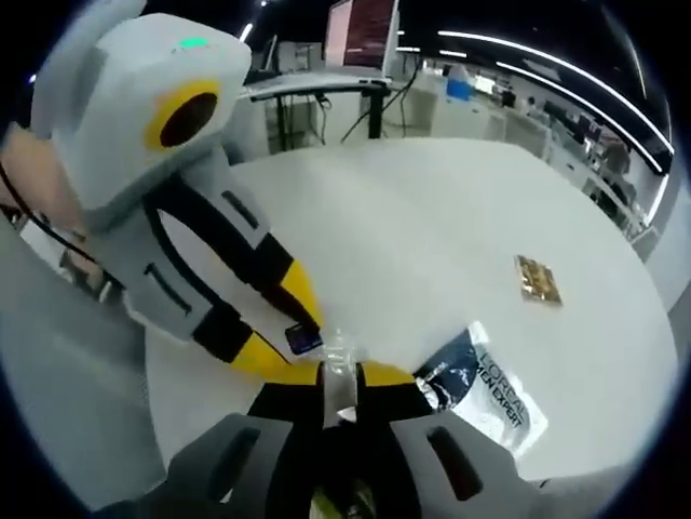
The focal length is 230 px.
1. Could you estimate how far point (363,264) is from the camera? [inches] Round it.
About 8 inches
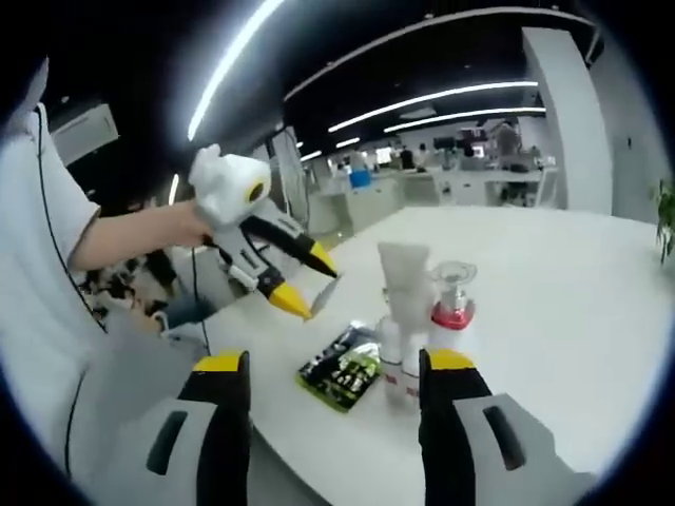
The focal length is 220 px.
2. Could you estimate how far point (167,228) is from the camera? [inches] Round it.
About 9 inches
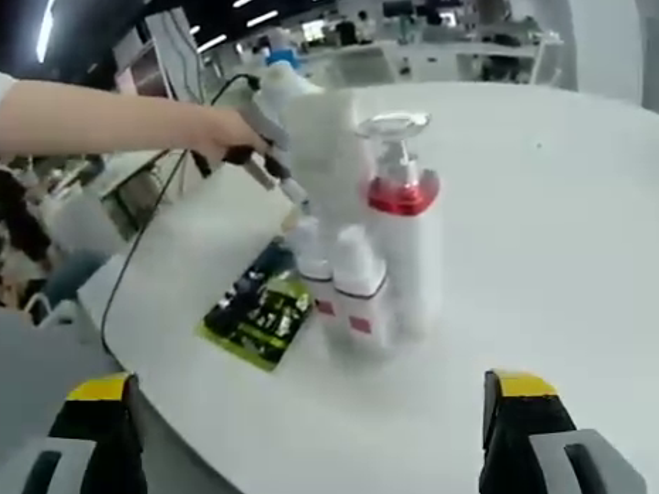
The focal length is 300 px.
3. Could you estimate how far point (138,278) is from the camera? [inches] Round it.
About 16 inches
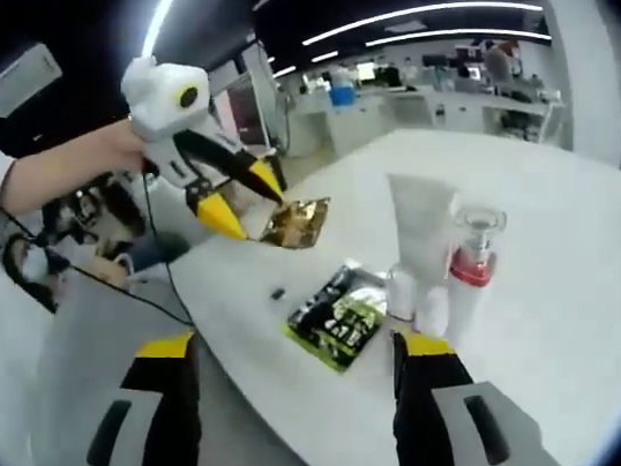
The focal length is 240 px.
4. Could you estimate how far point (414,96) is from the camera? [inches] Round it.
About 65 inches
